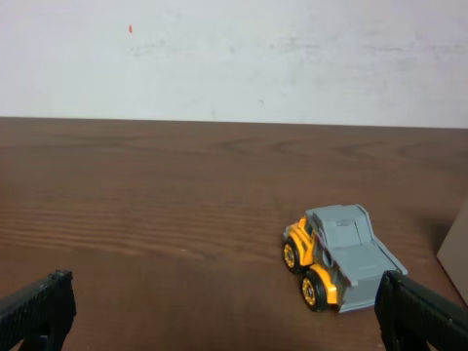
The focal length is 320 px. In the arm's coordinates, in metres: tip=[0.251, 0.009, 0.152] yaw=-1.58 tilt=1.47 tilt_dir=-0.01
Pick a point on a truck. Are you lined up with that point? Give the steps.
Truck: at (340, 259)
Going straight down, the gripper lands: below the picture
Gap right in the picture ≈ 0.092 m
Gap up in the picture ≈ 0.109 m
Picture right, in the arm's axes = (cos(yaw), sin(yaw)) = (cos(-1.58), sin(-1.58)) = (-0.009, -1.000)
Picture up, in the arm's axes = (-sin(yaw), cos(yaw)) = (1.000, -0.009)
Move = gap right × picture right + gap up × picture up = 0.092 × (-0.009, -1.000) + 0.109 × (1.000, -0.009) = (0.108, -0.093) m
New position = tip + move = (0.251, 0.009) + (0.108, -0.093) = (0.359, -0.084) m
Distance to move = √(0.108² + (-0.093)²) = 0.143 m
Lined up (within 0.02 m)? 0.143 ≥ 0.02, so no
